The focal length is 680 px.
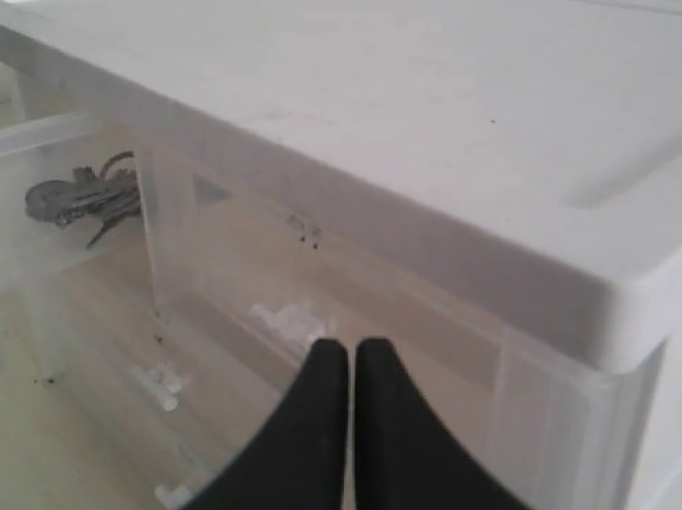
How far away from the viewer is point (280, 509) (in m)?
0.070

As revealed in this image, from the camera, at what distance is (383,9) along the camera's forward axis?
0.292 meters

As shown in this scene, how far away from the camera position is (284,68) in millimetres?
211

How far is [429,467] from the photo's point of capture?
0.258 feet

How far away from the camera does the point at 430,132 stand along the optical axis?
16.3 centimetres

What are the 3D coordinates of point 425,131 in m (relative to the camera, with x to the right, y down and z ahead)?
(0.020, -0.030, 0.164)

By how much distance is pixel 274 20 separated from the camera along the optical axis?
0.890 ft

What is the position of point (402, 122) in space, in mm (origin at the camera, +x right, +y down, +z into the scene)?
(15, -33, 169)

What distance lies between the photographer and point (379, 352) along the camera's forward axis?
11.1cm

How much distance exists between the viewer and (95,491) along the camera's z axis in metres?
0.334

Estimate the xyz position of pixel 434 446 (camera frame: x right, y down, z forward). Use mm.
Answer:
(11, 23, 83)

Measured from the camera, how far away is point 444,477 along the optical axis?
77mm
